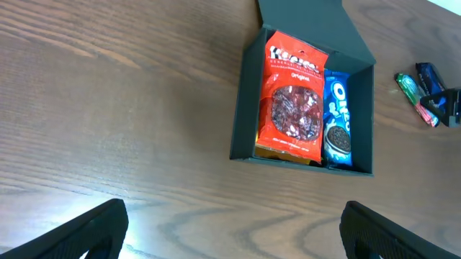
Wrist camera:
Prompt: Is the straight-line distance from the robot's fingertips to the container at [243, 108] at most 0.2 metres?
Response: No.

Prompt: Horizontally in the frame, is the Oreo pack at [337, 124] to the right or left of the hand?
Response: Right.

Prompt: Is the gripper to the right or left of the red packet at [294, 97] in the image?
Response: Left.

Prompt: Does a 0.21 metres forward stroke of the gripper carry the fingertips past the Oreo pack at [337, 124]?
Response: No.

